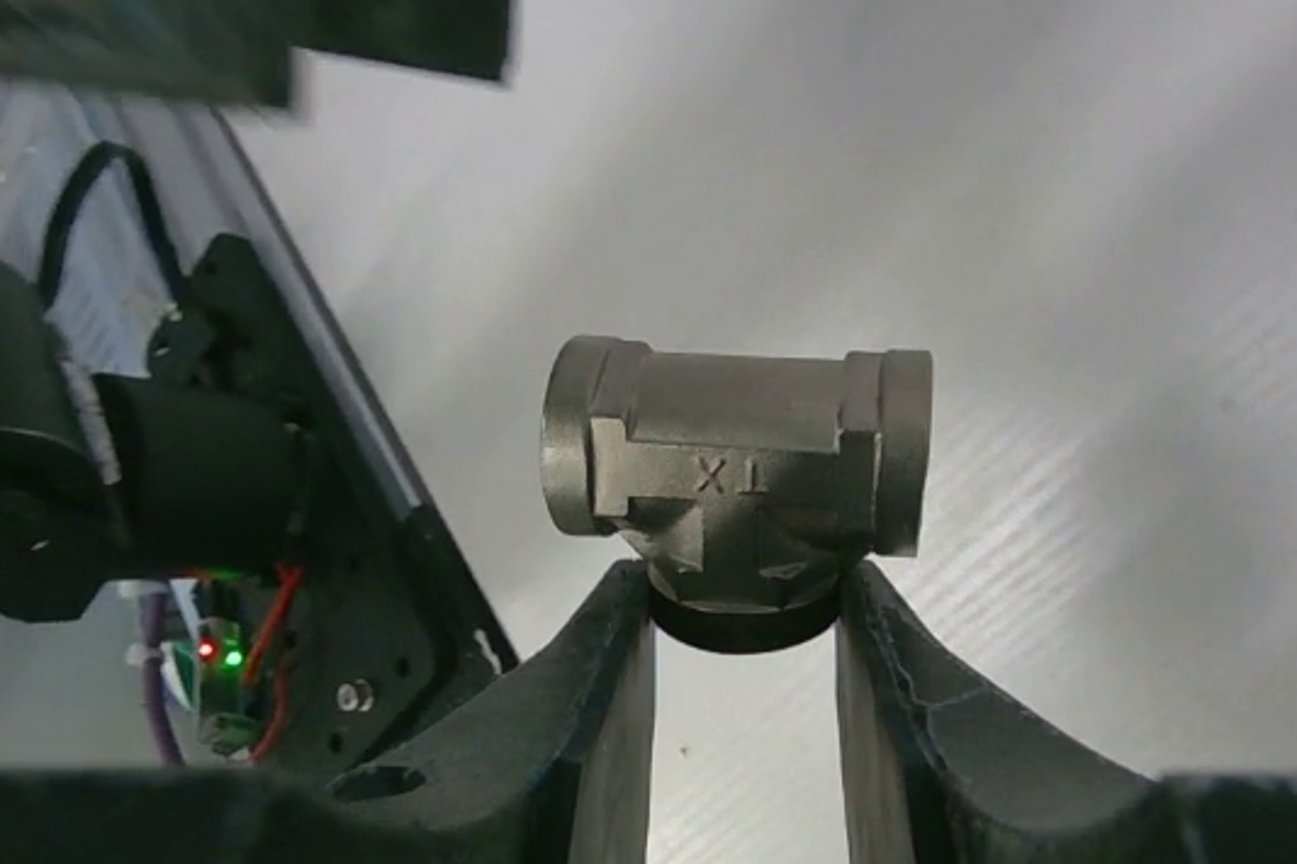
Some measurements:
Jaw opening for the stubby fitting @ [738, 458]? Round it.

roughly 4 cm

